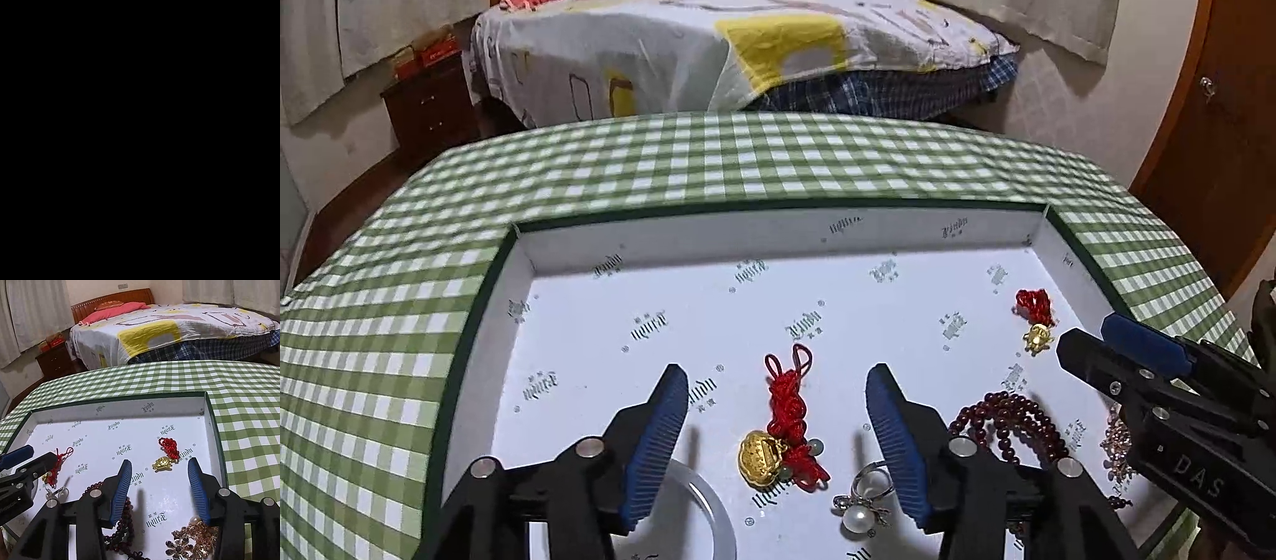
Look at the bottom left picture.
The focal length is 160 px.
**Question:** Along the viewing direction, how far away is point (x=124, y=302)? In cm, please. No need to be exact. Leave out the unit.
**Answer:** 200

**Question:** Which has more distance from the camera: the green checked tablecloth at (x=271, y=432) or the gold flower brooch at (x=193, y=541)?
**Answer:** green checked tablecloth

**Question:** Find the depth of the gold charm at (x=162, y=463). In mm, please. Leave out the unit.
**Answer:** 155

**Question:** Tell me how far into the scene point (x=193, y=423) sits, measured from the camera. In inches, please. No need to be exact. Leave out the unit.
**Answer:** 7

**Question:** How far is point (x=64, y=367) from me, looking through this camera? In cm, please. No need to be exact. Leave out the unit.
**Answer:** 189

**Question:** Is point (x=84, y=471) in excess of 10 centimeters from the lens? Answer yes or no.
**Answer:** yes

